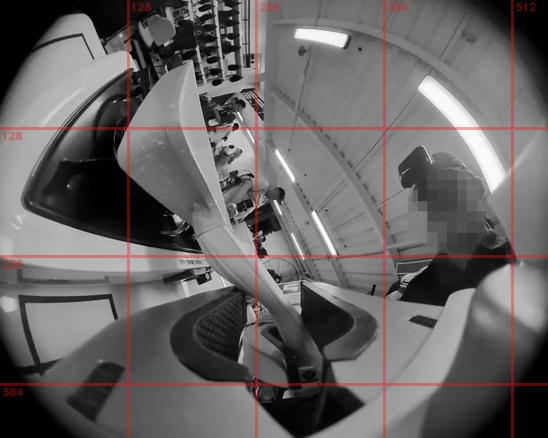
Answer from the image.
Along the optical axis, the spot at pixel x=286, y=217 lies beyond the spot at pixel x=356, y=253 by 2.17 m.
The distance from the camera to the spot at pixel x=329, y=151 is 2.05 m.
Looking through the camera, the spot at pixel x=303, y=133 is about 2.61 m away.
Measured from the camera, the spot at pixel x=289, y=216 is 4.63 m away.
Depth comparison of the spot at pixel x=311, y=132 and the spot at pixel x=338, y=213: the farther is the spot at pixel x=338, y=213.
